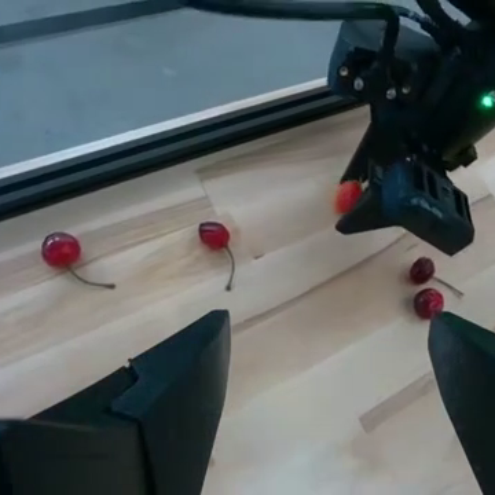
> Would the hand remain short of the cherry @ <59, 249> following a 40 centimetres forward move along its axis?
No.
> Could you work out how far sideways the hand must move to line up with the cherry @ <59, 249>? [centimetres] Digits only. Count right as positive.
-16.1
